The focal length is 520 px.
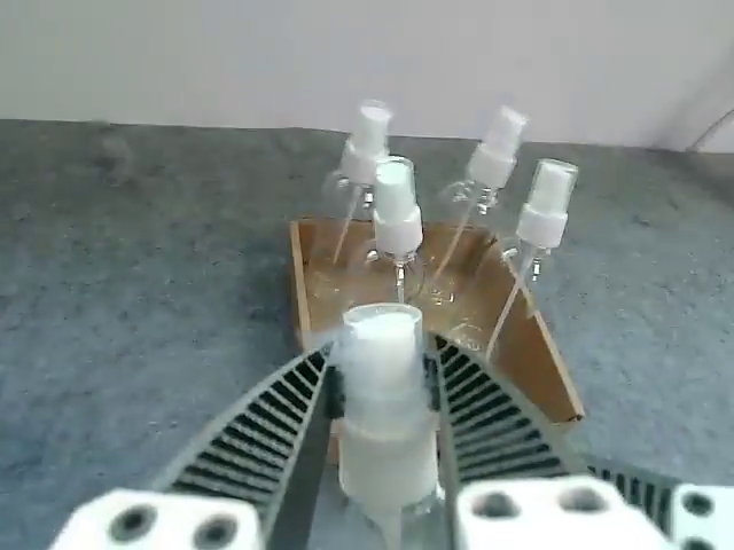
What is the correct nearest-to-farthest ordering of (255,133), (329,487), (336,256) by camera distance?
1. (329,487)
2. (336,256)
3. (255,133)

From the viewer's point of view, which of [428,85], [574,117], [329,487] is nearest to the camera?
[329,487]

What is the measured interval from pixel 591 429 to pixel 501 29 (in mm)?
334

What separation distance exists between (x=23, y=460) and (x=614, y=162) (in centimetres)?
50.0

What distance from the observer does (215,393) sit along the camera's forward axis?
274 mm

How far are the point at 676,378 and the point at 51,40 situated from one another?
50.1cm

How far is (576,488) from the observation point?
77mm

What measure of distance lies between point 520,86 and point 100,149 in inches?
14.66

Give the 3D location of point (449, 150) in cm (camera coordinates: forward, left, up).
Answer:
(48.1, -7.7, 11.5)

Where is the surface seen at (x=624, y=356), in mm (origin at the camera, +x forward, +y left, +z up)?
(346, -172, -55)

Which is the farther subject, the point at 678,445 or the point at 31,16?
the point at 31,16

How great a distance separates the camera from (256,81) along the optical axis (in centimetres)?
44.0

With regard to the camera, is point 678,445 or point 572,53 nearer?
point 678,445

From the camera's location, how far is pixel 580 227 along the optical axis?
0.42 m

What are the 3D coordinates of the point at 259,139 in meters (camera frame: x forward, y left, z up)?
(0.405, 0.082, 0.106)

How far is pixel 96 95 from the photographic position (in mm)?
411

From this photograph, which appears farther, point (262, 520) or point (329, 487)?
point (329, 487)

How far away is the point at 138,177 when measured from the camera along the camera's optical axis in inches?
13.97

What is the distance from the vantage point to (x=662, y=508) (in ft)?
0.39

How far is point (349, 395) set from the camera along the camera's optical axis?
12.4 cm

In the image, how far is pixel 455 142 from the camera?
1.616ft

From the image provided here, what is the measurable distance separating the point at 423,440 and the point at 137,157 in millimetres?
321

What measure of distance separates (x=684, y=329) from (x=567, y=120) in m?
0.27
